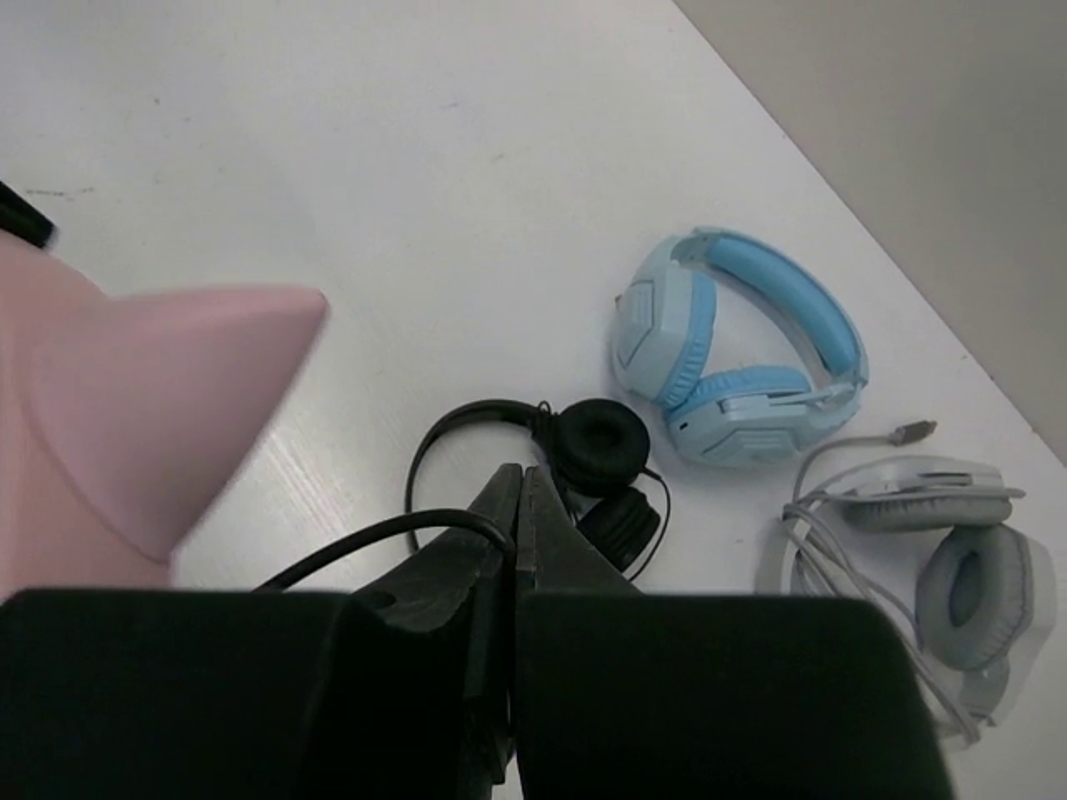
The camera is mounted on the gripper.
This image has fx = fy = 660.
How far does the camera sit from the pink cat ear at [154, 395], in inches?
4.1 in
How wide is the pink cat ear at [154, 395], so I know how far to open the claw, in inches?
1.3 in
